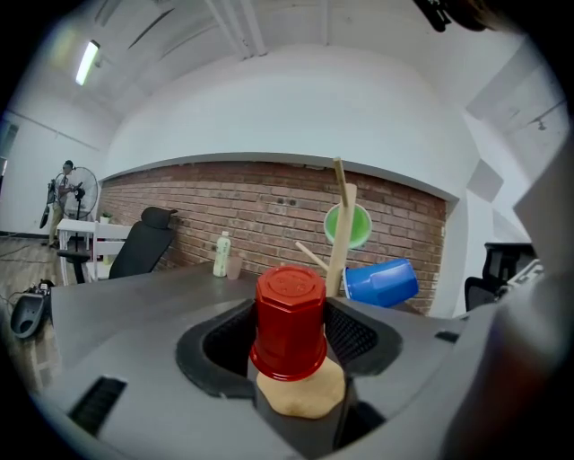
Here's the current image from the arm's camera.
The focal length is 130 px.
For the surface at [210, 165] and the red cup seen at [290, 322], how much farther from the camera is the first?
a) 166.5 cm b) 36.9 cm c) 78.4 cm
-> c
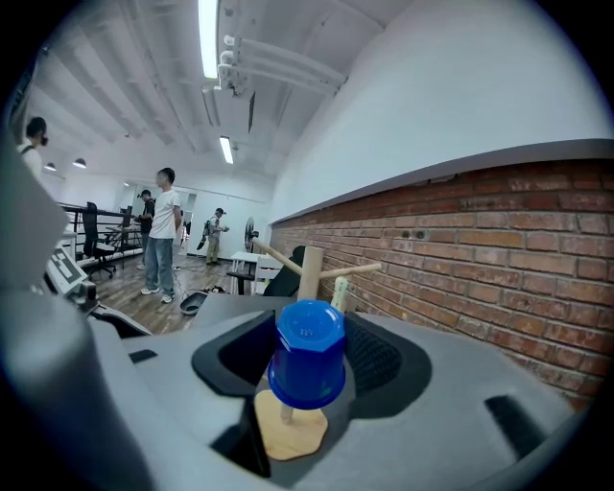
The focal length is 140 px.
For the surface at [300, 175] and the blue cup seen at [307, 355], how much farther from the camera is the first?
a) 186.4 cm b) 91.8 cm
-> a
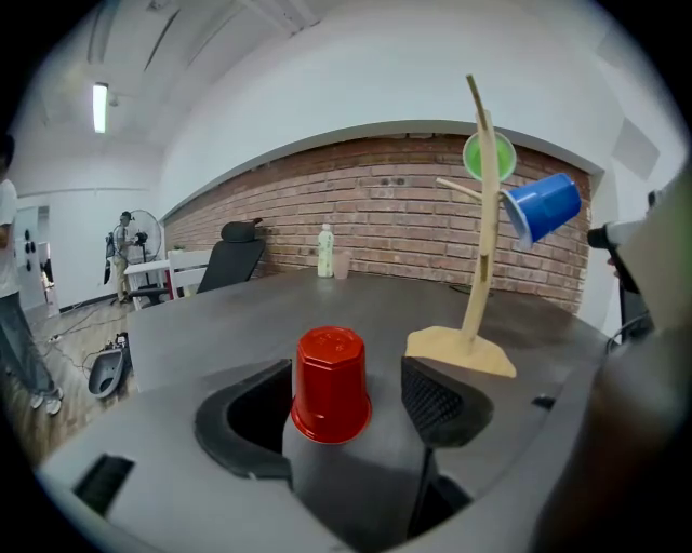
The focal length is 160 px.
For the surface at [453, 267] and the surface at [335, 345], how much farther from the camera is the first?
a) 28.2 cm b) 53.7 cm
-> b
